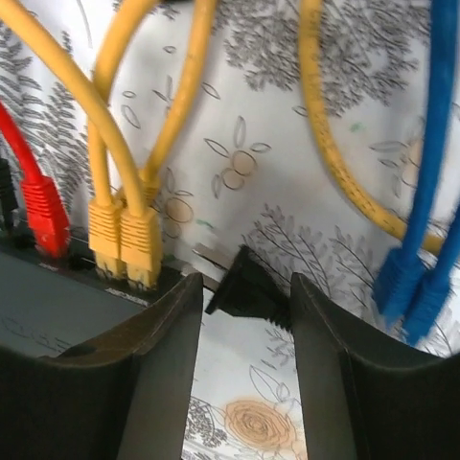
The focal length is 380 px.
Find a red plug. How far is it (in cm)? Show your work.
Pixel: (48, 219)
Endpoints: (28, 221), (65, 214)
Size in pixels = √((65 - 28)² + (221 - 214)²) = 38 px
Physical size ≈ 1.4 cm
Depth = focal length × physical size / size in pixels = 380 × 1.4 / 38 = 14.0 cm
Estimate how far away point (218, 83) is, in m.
0.13
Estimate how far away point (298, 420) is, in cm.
19.1
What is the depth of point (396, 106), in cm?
11.4
